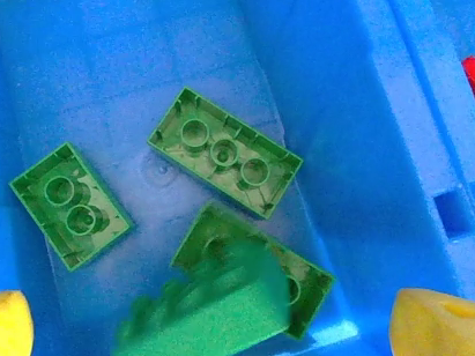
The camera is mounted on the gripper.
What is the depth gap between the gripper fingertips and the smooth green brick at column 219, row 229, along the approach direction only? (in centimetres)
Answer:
Along the gripper's pointing direction, the smooth green brick at column 219, row 229 lies ahead of the fingertips by 9.5cm.
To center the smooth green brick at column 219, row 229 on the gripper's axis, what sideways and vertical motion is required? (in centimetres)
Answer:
Aligning the claw with the smooth green brick at column 219, row 229 in the gripper frame takes 0.5cm right and 4.8cm down.
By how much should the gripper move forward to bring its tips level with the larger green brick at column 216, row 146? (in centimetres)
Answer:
Along where the gripper points, the separation between its tips and the larger green brick at column 216, row 146 is 11.0cm.
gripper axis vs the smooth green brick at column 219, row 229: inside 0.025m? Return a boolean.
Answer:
False
